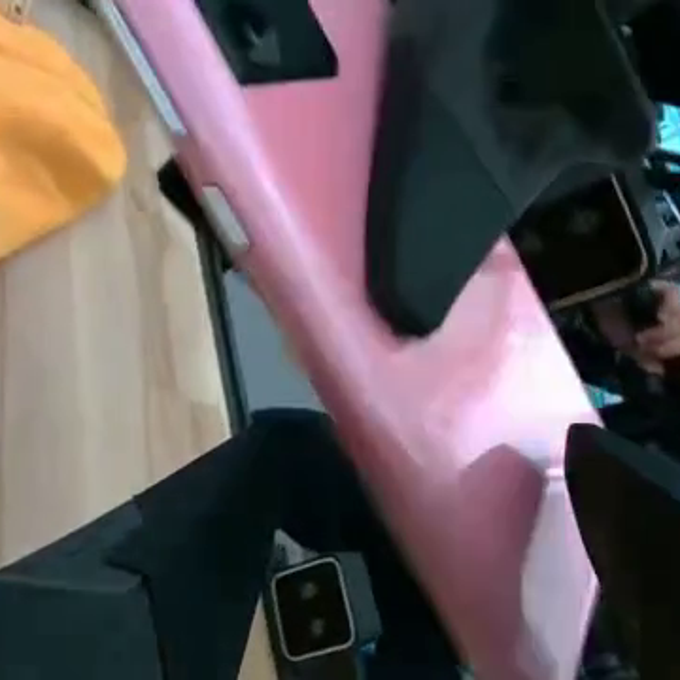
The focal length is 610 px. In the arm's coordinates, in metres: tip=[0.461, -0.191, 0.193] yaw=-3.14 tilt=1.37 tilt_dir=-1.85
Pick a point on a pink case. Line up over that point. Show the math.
Pink case: at (407, 348)
Where the gripper would land: (430, 452)
Gap right in the image ≈ -0.020 m
Gap up in the image ≈ 0.002 m
Image right, in the arm's axes = (cos(yaw), sin(yaw)) = (cos(-3.14), sin(-3.14)) = (-1.000, -0.002)
Image up, in the arm's axes = (-sin(yaw), cos(yaw)) = (0.002, -1.000)
Move = gap right × image right + gap up × image up = -0.020 × (-1.000, -0.002) + 0.002 × (0.002, -1.000) = (0.020, -0.002) m
Target = tip + move = (0.461, -0.191) + (0.020, -0.002) = (0.481, -0.193) m
Distance to move = √(0.020² + (-0.002)²) = 0.02010 m
Already lined up (within 0.02 m)? 0.02010 ≥ 0.02, so no
